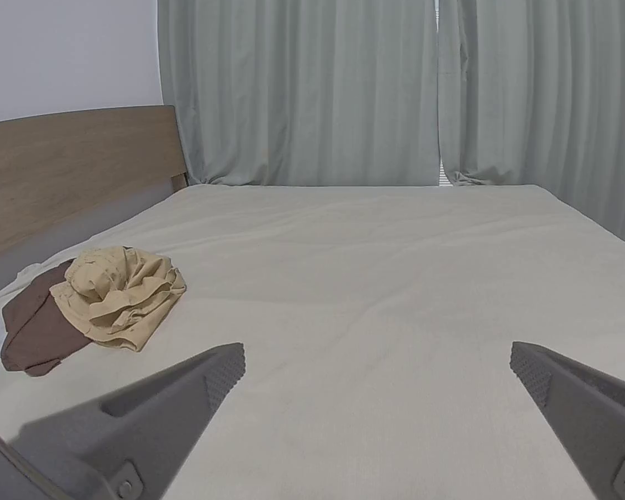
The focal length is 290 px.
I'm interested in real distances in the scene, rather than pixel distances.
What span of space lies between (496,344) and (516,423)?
15.0 centimetres

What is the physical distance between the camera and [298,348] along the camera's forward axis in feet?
1.621

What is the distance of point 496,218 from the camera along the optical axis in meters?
0.867

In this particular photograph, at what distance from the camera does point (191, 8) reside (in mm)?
1207

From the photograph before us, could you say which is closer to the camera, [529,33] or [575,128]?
[529,33]

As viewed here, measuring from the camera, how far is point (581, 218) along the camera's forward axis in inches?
30.35

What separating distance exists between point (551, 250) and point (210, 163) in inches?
65.06

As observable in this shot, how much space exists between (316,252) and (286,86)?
3.267 ft

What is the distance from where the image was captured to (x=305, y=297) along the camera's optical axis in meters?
0.622

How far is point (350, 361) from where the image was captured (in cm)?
45.0

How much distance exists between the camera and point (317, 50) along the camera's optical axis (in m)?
1.183

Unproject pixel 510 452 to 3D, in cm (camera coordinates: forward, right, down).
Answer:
(25.7, 21.5, 25.3)

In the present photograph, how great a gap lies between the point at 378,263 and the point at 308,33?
45.80 inches

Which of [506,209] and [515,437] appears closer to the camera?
[515,437]

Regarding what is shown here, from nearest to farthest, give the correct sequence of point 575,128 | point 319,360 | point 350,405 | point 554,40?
1. point 350,405
2. point 319,360
3. point 554,40
4. point 575,128

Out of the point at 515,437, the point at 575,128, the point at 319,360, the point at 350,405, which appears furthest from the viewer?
the point at 575,128

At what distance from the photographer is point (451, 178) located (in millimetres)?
1300

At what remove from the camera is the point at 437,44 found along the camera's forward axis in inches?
40.22

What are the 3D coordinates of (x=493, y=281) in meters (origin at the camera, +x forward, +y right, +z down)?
(0.562, 0.395, 0.083)

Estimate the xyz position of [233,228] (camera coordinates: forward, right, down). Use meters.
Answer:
(1.014, -0.278, -0.070)

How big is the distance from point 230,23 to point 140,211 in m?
1.054

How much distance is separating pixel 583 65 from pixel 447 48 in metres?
0.706

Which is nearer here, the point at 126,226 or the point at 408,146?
the point at 126,226
